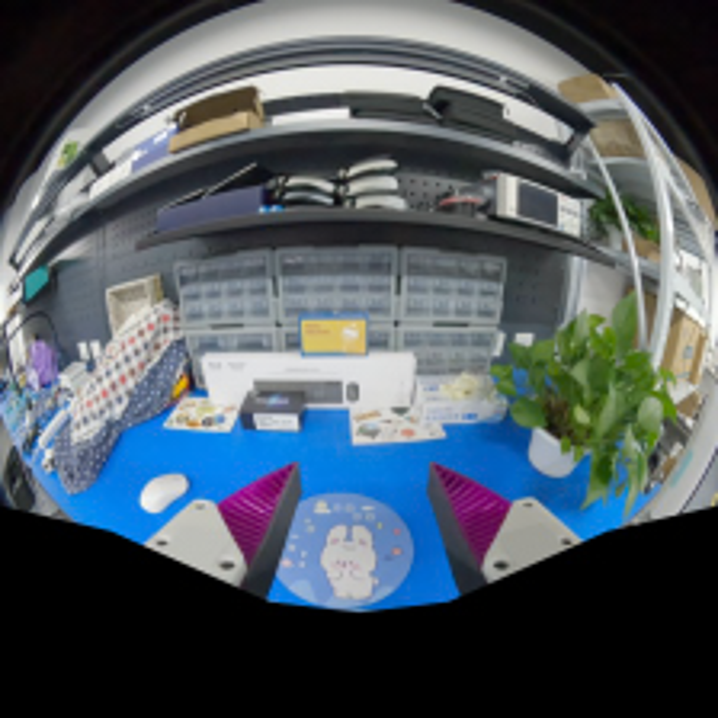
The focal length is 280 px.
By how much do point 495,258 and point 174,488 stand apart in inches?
33.76

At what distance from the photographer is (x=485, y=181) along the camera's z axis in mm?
459

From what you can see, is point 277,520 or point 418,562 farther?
point 418,562

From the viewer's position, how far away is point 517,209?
394 mm

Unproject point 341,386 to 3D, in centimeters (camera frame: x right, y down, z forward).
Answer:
(-4.3, 6.7, 66.4)

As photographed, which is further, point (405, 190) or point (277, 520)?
point (405, 190)

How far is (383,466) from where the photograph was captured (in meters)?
0.515

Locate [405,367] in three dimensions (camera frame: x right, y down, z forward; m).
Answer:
(0.107, 0.021, 0.653)

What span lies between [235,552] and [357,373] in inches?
23.09

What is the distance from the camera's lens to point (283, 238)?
2.392ft

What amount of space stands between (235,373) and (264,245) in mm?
375

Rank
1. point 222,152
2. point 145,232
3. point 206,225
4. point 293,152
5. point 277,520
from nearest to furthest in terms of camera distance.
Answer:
point 277,520 < point 206,225 < point 222,152 < point 293,152 < point 145,232

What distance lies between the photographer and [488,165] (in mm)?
610

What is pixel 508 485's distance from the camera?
1.448 feet

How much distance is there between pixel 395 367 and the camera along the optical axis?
0.651 metres

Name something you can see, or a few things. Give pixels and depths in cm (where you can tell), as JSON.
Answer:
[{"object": "blue table", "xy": [354, 459], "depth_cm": 53.0}, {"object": "white mouse", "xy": [165, 492], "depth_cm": 37.0}, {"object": "checked blue chair", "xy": [113, 386]}, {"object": "white box", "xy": [293, 370], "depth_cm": 64.5}, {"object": "round light-blue mouse mat", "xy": [344, 549], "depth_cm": 34.3}, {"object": "potted green plant", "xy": [591, 383], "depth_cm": 29.6}]

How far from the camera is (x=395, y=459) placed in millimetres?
531

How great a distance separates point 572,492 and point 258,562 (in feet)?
1.964
